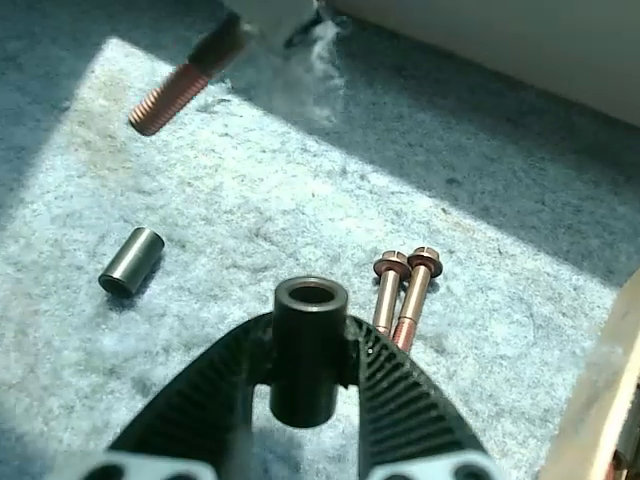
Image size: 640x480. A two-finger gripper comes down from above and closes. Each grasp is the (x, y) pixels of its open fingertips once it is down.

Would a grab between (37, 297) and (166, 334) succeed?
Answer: No

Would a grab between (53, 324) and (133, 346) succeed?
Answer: No

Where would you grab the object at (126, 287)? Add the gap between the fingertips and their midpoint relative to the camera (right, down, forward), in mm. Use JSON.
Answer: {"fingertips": [[100, 258], [173, 275]], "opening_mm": 39, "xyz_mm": [-100, 13, 232]}

